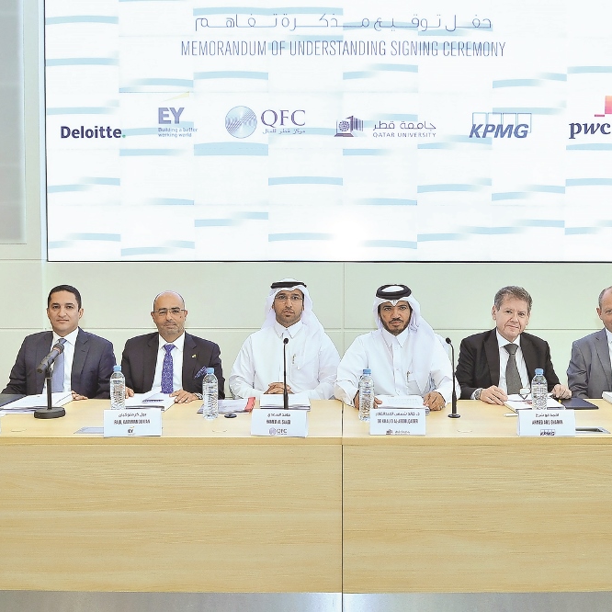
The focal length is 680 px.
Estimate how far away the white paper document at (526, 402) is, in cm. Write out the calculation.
Edges: (504, 404), (559, 401)
Physical span across the view ≈ 24.1 cm
Apparent span = √((559 − 504)² + (404 − 401)²) = 55 px
Depth = focal length × physical span ÷ apparent span = 680 × 24.1 ÷ 55 = 298.0 cm
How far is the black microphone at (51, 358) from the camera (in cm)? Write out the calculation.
Edges: (64, 338), (40, 373)
Physical span across the view ≈ 16.5 cm
Apparent span = √((64 − 40)² + (373 − 338)²) = 42 px
Depth = focal length × physical span ÷ apparent span = 680 × 16.5 ÷ 42 = 267.1 cm
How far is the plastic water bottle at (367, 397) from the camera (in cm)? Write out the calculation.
Edges: (366, 368), (367, 420)
Physical span across the view ≈ 20.7 cm
Apparent span = √((367 − 366)² + (420 − 368)²) = 52 px
Depth = focal length × physical span ÷ apparent span = 680 × 20.7 ÷ 52 = 270.7 cm
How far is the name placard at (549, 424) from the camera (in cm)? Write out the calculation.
Edges: (517, 422), (575, 422)
Physical span across the view ≈ 20.0 cm
Apparent span = 575 − 517 = 58 px
Depth = focal length × physical span ÷ apparent span = 680 × 20.0 ÷ 58 = 234.5 cm
